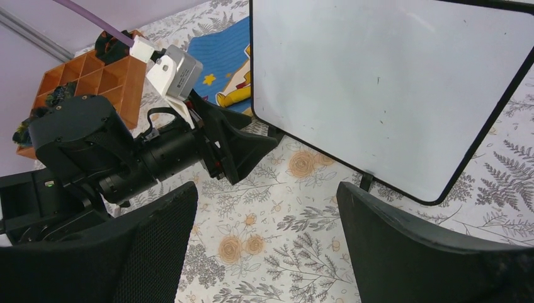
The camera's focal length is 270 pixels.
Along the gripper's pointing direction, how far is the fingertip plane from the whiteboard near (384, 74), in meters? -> 0.160
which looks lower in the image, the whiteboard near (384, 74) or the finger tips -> the finger tips
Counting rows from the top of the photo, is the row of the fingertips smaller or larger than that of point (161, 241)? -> smaller
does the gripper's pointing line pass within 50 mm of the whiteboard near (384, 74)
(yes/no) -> no
